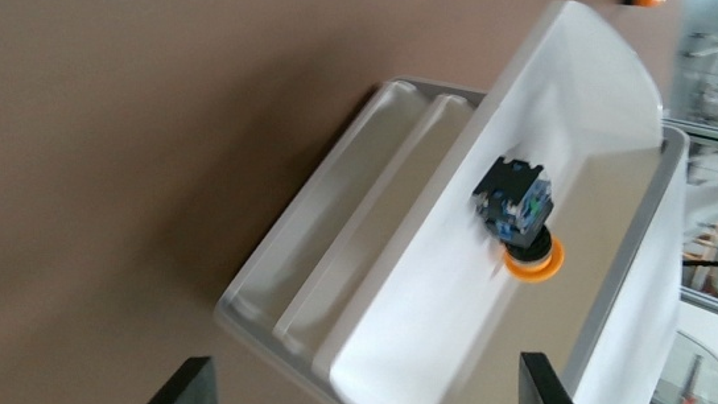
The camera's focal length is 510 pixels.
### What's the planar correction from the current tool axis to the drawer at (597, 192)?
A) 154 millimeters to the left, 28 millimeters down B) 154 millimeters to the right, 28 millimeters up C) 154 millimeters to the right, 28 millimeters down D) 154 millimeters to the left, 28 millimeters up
B

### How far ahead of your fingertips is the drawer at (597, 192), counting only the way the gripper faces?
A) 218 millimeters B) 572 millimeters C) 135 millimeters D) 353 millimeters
A

